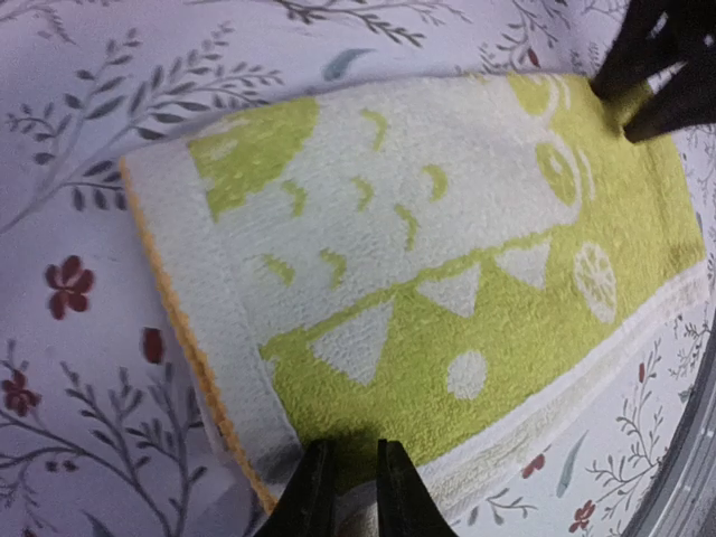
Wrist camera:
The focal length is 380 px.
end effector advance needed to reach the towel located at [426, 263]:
3.6 cm
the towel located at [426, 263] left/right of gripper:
right
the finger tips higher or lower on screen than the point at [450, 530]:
higher
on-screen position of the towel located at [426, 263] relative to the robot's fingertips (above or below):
above
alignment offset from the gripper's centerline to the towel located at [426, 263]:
right: 2.0 cm, up: 4.0 cm
